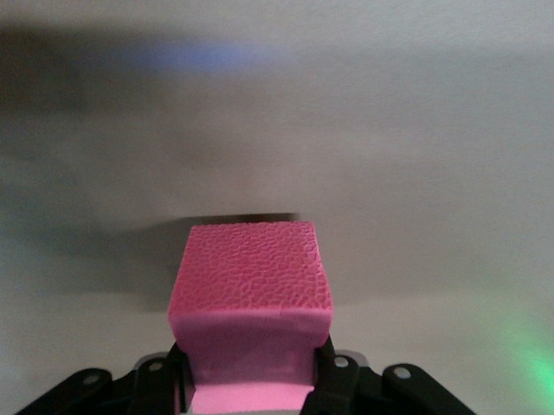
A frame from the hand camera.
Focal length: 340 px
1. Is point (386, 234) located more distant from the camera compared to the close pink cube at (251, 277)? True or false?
True.
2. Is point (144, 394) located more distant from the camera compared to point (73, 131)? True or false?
False.
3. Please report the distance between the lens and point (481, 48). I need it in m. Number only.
0.143
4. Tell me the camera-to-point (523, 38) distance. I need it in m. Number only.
0.142
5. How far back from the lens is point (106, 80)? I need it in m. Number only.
0.139
